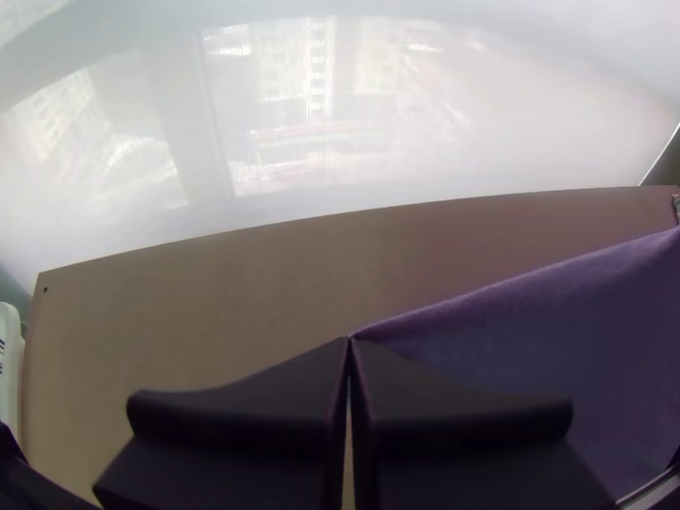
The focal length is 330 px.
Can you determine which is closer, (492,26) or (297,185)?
(492,26)

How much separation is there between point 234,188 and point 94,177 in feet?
0.824

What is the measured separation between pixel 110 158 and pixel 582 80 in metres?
0.858

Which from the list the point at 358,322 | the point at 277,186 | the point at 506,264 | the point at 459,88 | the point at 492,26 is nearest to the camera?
the point at 358,322

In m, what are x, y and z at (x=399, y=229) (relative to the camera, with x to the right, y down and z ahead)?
(0.057, -0.025, 0.310)

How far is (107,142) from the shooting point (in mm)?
377

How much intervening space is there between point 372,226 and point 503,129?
413 millimetres

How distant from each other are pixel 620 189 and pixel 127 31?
0.764 metres

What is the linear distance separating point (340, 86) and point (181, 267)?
1.057 feet

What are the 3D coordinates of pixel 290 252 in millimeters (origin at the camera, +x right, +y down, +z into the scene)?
(-45, -2, 291)

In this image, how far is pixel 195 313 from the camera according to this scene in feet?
0.828

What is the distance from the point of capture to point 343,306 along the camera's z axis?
0.262 metres

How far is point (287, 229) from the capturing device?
306 millimetres

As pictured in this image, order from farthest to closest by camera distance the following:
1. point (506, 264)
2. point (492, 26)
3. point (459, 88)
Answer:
point (459, 88) → point (492, 26) → point (506, 264)

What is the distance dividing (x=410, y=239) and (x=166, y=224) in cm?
45.5

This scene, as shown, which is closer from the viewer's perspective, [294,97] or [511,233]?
[511,233]

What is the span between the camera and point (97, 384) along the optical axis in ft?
0.678

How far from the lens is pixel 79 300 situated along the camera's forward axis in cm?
24.9

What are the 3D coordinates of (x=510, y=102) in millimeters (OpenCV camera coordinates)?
(305, -277, 483)

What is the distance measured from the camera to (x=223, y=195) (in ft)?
1.732

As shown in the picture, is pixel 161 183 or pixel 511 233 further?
pixel 161 183

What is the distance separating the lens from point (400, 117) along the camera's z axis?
0.482 m

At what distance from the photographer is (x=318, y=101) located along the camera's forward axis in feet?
1.416
